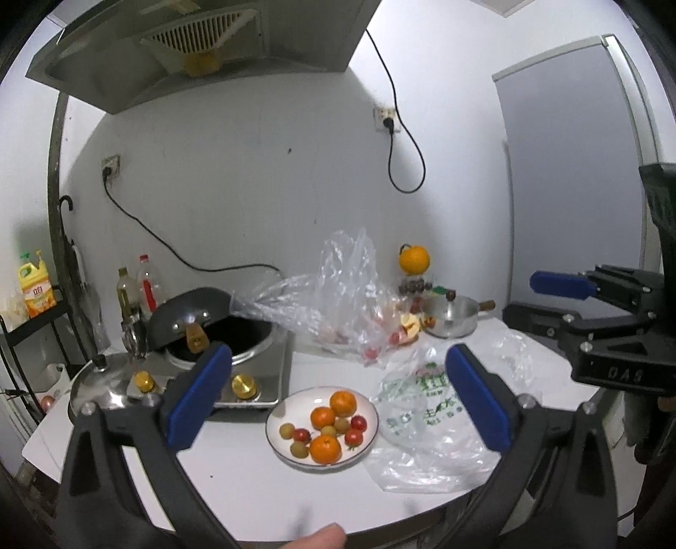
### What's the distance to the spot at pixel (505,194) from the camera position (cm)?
89.1 cm.

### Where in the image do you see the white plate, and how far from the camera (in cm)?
(368,444), 30.1 cm

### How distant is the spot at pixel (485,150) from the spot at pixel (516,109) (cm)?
30.3 cm.

